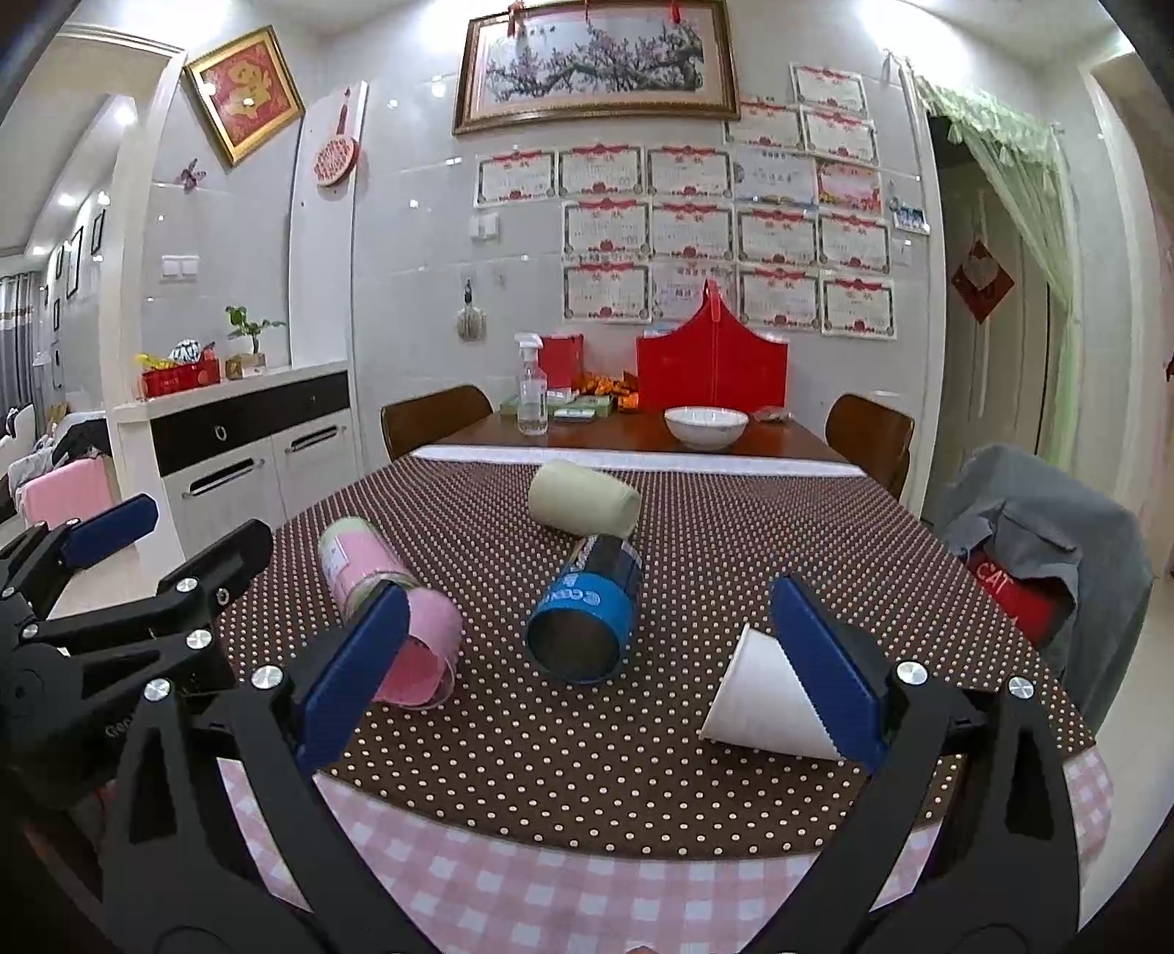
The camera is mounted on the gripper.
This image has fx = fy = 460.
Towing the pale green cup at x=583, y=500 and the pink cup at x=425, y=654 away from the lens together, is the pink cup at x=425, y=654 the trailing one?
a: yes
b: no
a
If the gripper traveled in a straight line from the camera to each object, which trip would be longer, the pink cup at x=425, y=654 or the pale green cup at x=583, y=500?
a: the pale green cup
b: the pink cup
a
